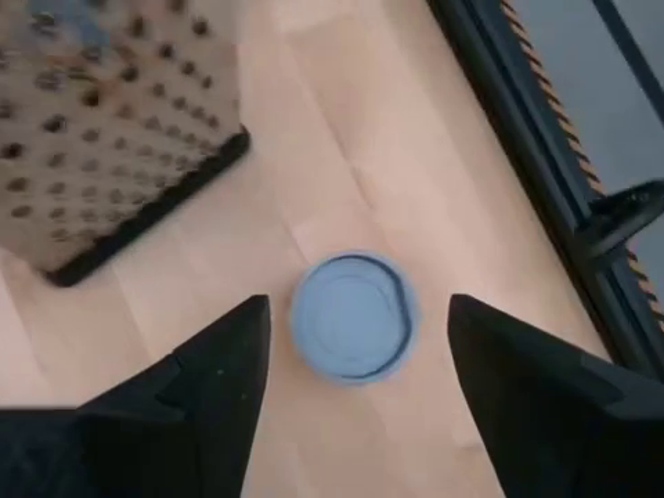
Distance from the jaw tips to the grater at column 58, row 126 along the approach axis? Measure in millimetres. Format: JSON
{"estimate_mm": 44}
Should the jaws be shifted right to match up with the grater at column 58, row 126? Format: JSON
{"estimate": false}
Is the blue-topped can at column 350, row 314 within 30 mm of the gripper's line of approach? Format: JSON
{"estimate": false}
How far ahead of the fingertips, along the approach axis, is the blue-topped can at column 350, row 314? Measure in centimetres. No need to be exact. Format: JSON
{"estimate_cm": 11}
